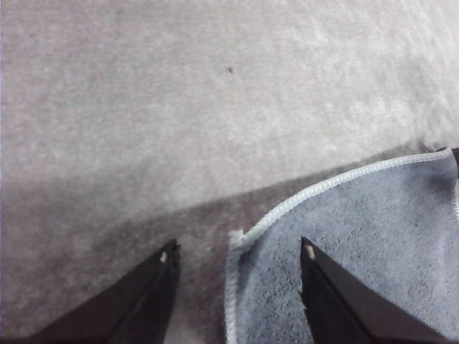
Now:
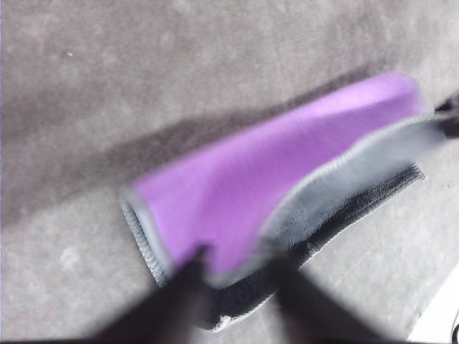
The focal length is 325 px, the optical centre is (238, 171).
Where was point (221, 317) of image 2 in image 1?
out of view
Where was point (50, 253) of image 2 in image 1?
out of view
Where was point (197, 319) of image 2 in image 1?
on the gripper
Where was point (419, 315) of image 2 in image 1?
out of view
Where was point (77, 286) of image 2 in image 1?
out of view
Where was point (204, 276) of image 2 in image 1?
on the gripper
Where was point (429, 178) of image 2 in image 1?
out of view
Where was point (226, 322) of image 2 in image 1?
out of view
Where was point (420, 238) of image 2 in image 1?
out of view
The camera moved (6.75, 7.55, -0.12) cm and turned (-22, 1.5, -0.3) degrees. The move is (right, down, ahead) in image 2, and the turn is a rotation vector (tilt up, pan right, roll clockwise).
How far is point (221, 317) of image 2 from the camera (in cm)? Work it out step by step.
Match in image 1: out of view, so can't triangulate
Depth ~ 18.0 cm
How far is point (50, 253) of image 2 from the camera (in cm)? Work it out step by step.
Match in image 1: out of view, so can't triangulate
Depth ~ 15.3 cm
